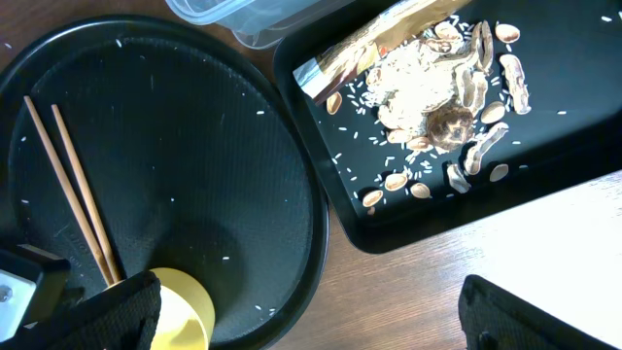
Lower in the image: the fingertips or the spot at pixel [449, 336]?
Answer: The spot at pixel [449, 336].
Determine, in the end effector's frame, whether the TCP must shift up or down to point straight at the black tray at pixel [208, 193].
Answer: Down.
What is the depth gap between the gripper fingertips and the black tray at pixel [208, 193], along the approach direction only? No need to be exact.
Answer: Roughly 20 cm.
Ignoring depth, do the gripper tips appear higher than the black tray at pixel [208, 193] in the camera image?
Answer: No.
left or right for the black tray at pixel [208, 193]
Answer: Left.
